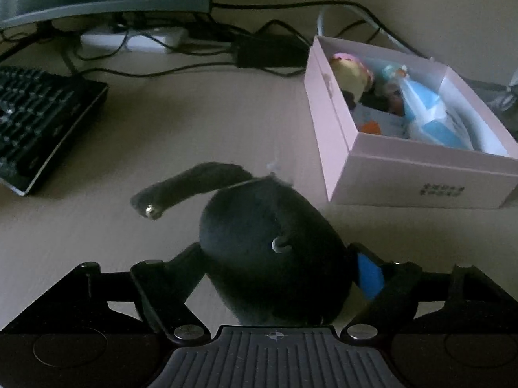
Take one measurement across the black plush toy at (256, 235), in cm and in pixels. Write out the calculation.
True size: about 5.8 cm
Endpoints: (211, 278), (300, 195)
Apparent size = sqrt((300 - 211)^2 + (278 - 195)^2) = 122 px
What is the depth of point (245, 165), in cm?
24.8
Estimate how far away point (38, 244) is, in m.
0.16
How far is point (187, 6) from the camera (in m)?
0.27
